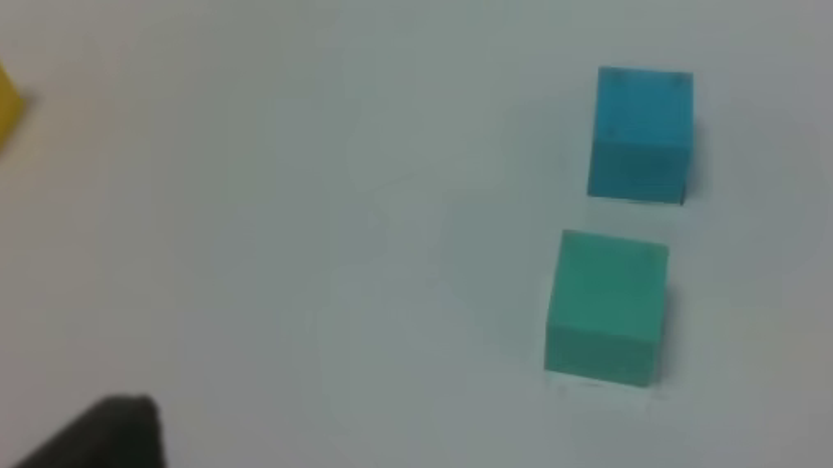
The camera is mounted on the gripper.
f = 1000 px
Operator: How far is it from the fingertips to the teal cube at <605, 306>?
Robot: 24.3 centimeters
